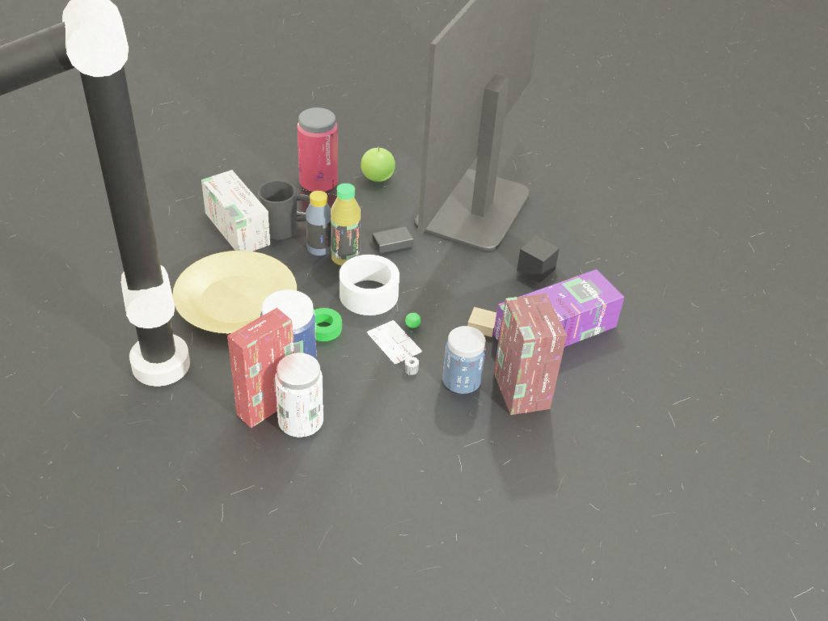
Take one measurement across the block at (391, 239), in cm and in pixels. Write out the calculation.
True size ≈ 6.9 cm
Endpoints: (374, 243), (410, 236)
Size in pixels = √((410 - 374)² + (243 - 236)²) = 37 px
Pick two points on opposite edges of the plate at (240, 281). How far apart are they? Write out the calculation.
True size ≈ 20.1 cm
Endpoints: (181, 316), (278, 260)
Size in pixels = √((278 - 181)² + (316 - 260)²) = 112 px
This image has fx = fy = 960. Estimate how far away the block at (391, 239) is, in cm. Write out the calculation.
Depth = focal length · true size / size in pixels = 960 · 6.9 / 37 = 179.0 cm
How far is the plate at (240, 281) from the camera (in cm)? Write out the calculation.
Depth = focal length · true size / size in pixels = 960 · 20.1 / 112 = 172.3 cm
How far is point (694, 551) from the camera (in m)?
1.329
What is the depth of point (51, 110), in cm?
203.9
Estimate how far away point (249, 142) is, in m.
1.989
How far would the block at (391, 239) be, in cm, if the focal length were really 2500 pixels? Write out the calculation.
Depth = focal length · true size / size in pixels = 2500 · 6.9 / 37 = 466.2 cm
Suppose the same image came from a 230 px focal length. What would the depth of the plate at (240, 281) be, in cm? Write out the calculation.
Depth = focal length · true size / size in pixels = 230 · 20.1 / 112 = 41.3 cm
